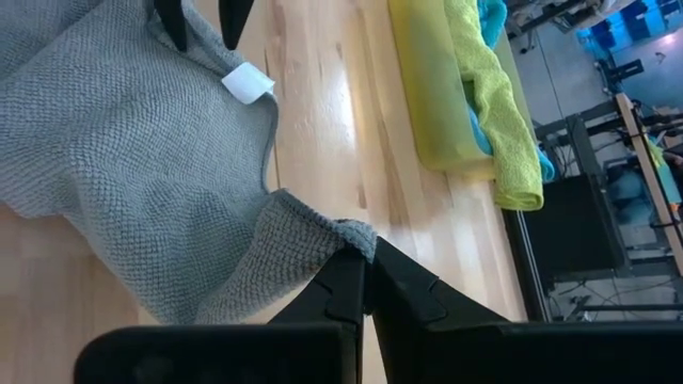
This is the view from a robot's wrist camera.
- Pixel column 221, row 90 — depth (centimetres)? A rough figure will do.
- The depth is 21 centimetres.
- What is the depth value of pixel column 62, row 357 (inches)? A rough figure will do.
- Roughly 6 inches.
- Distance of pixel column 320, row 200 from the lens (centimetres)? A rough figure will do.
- 27 centimetres from the camera.
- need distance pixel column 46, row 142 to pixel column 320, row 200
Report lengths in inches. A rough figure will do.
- Straight line: 7 inches.
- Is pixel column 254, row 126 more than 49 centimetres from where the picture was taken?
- No.
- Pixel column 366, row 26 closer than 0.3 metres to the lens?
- No.
